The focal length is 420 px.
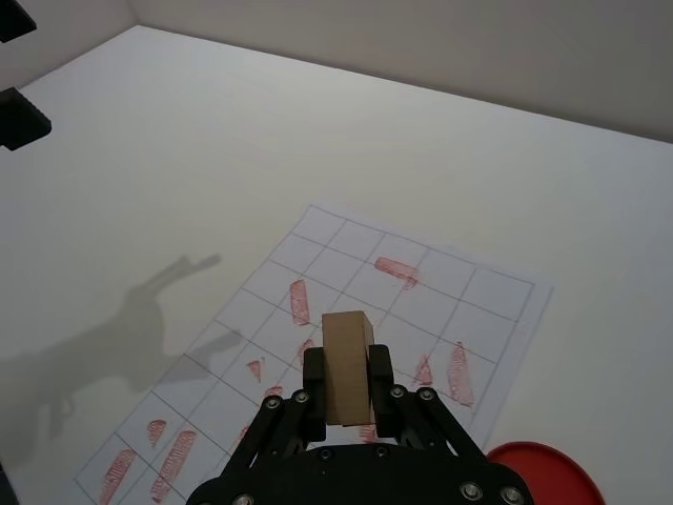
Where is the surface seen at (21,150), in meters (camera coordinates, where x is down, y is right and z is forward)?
(-0.131, -0.405, 0.528)

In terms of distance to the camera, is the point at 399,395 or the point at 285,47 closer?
the point at 399,395

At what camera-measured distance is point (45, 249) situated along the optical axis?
403 mm

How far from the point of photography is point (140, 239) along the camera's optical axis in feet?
1.276

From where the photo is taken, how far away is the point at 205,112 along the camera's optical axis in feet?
1.627

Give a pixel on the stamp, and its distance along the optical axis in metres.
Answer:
(346, 363), 0.167 metres

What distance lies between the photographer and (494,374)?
0.253 m

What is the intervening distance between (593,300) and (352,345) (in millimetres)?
188

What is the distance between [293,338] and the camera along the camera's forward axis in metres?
0.295

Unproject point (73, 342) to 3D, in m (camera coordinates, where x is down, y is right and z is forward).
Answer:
(0.072, -0.209, 0.327)

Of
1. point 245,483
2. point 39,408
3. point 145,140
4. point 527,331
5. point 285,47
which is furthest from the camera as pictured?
point 285,47

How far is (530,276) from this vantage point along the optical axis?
0.938 feet

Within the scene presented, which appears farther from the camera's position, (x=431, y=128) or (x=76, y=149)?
(x=76, y=149)

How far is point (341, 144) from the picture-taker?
41.0 centimetres

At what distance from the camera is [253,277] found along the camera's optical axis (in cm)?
33.5

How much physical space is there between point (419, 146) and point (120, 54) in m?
0.533

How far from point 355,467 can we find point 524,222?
257mm

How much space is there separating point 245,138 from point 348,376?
0.348 meters
